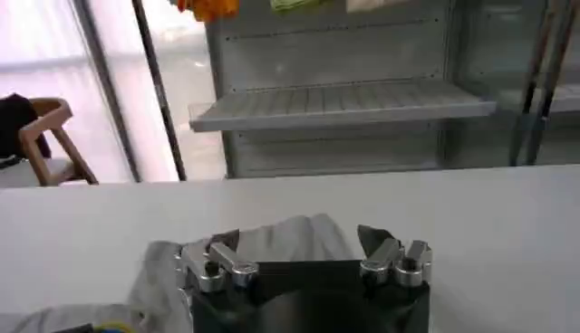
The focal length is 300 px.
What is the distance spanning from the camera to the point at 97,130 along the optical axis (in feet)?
5.600

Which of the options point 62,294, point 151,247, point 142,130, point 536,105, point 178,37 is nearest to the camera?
point 62,294

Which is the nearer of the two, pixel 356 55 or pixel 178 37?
pixel 356 55

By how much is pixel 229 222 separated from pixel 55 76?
73.31 inches

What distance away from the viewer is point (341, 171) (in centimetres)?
134.7

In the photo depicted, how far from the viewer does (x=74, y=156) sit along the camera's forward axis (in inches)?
55.09

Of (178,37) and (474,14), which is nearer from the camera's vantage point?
(474,14)

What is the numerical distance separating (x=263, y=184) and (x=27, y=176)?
1556 millimetres

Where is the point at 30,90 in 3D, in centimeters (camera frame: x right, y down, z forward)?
(-146.9, -45.5, 165.8)

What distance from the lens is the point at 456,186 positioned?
1.107 ft

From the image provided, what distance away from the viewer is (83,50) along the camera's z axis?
1518 millimetres

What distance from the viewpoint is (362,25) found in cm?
110.5

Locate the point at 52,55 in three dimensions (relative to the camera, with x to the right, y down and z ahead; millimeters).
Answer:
(-1264, -611, 1555)

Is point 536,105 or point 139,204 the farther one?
point 536,105

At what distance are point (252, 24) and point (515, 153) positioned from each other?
97.1 centimetres

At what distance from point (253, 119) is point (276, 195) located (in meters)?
0.580

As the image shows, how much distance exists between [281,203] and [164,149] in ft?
4.990

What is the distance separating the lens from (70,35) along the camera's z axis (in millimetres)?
1498

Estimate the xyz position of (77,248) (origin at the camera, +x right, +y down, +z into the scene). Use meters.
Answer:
(-0.214, 0.075, 0.295)

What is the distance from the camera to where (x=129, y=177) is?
5.940 ft

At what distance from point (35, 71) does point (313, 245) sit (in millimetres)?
2034

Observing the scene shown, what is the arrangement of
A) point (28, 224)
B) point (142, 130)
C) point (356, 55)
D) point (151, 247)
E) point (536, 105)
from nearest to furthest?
point (151, 247) < point (28, 224) < point (536, 105) < point (356, 55) < point (142, 130)

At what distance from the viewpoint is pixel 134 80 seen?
5.020 feet
